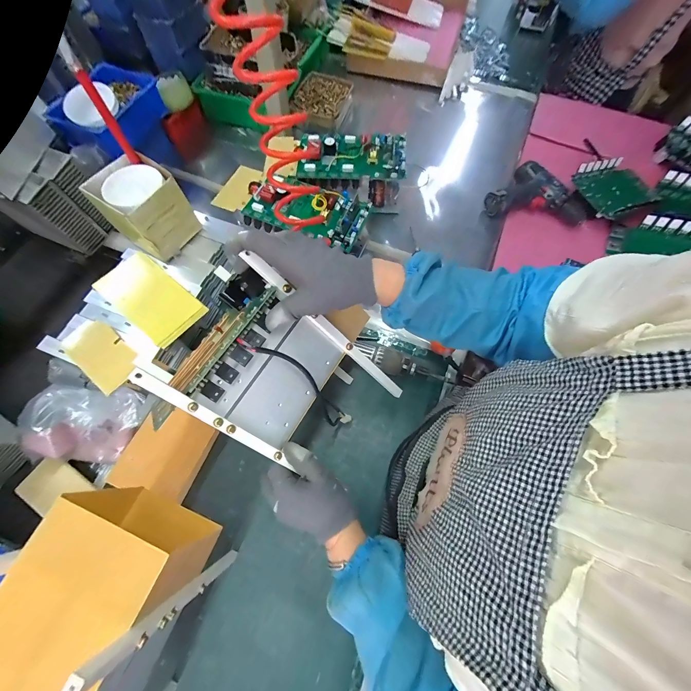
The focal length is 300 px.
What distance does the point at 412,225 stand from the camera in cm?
71.4

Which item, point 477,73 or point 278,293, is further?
point 477,73

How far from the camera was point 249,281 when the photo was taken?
1.133 ft

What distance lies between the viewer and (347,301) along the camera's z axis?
31.8 cm

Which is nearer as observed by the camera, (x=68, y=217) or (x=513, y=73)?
(x=68, y=217)

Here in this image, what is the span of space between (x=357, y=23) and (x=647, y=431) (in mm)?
1230

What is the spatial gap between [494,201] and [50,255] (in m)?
1.014

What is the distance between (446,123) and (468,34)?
0.864ft

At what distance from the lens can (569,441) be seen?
0.645 feet

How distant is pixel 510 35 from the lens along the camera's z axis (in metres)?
1.082

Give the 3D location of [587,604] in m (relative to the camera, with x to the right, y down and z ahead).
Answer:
(0.124, 0.133, 0.153)

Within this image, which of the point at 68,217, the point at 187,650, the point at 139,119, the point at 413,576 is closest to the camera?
the point at 413,576

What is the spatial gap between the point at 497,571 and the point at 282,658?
0.393 m

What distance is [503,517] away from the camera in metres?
0.205

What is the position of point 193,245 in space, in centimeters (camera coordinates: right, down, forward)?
(-29.4, -19.3, 57.3)

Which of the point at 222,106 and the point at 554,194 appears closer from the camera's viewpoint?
the point at 554,194

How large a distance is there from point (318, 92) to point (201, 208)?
458 mm

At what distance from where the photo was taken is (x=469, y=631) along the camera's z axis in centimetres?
18.7

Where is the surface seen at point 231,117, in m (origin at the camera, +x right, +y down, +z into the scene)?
(-0.310, -0.620, 0.810)

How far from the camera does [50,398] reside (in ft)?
1.476

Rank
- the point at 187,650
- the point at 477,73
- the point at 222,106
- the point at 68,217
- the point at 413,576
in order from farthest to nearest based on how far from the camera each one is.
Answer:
the point at 477,73 → the point at 222,106 → the point at 68,217 → the point at 187,650 → the point at 413,576

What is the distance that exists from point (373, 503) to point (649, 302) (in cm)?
42.7

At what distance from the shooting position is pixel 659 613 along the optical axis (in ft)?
0.429
